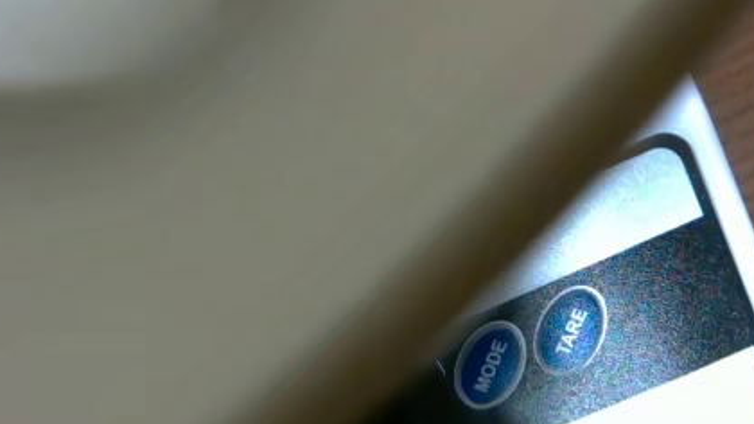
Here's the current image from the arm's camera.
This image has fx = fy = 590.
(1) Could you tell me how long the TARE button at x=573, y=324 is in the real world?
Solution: roughly 1.5 cm
